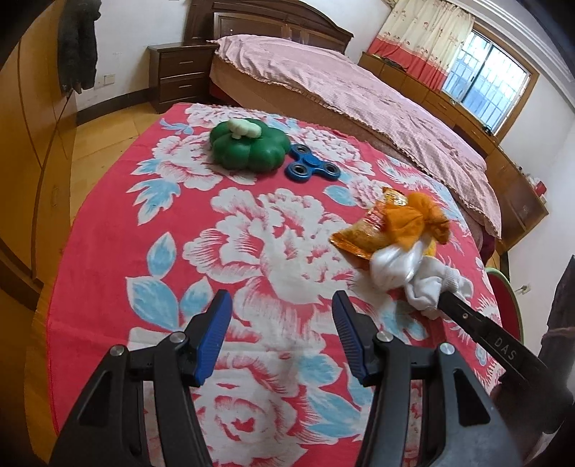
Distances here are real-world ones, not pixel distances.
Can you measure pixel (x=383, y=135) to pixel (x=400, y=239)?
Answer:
28.2 inches
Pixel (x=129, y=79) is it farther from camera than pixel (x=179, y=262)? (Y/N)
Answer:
Y
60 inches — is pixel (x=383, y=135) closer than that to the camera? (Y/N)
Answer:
Y
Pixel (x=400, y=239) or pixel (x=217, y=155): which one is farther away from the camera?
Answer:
pixel (x=217, y=155)
